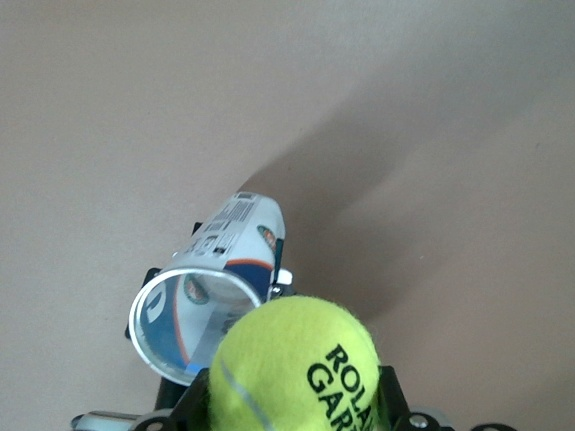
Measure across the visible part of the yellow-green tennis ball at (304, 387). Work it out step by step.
True size ≈ 5.7 cm
Endpoints: (210, 387), (376, 387)
Size in the image = 376 − 210 = 166 px
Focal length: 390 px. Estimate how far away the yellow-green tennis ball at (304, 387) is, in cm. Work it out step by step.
Depth = focal length × true size ÷ size in the image = 390 × 5.7 ÷ 166 = 13.4 cm
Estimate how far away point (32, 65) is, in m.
0.349
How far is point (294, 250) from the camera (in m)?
0.413
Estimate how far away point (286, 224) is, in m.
0.404
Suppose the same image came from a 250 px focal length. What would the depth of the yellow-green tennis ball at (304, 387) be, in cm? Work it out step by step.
Depth = focal length × true size ÷ size in the image = 250 × 5.7 ÷ 166 = 8.6 cm
